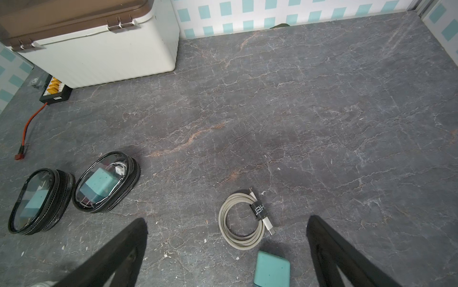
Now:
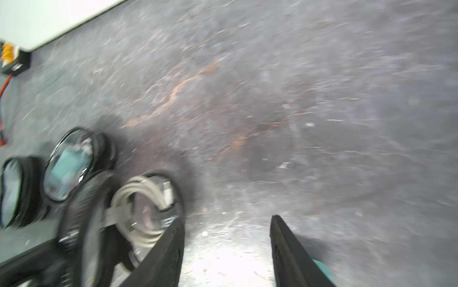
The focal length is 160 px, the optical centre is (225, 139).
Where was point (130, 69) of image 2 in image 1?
[160, 117]
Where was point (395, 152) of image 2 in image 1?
[324, 189]
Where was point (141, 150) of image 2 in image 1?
[161, 174]
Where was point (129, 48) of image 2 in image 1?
[161, 103]
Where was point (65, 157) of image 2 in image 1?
[99, 173]
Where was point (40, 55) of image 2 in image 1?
[81, 93]
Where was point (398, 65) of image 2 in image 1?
[323, 142]
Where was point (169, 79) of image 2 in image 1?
[189, 128]
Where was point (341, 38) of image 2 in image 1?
[296, 123]
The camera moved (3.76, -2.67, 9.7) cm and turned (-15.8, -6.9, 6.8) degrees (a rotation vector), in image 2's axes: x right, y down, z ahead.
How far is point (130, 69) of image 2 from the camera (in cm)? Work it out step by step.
Match in image 1: (160, 117)
Lens distortion: small, but non-square pixels can throw off triangulation
Estimated depth ≈ 25.7 cm
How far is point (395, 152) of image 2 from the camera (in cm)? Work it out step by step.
Match in image 1: (324, 189)
Lens distortion: small
Corrected for the turn = (324, 189) rotated by (15.8, 6.9, -6.8) degrees = (351, 132)
Shift in x = 351 - 395 = -44 px
Pixels from centre = 351 - 225 = 126 px
Depth = (focal length * move right - pixels from centre * move ahead) / shift = (160 * 3.76 - 126 * 9.7) / (-44) = (601.6 - 1222.2) / (-44) = -620.6 / (-44) = 14.1 cm
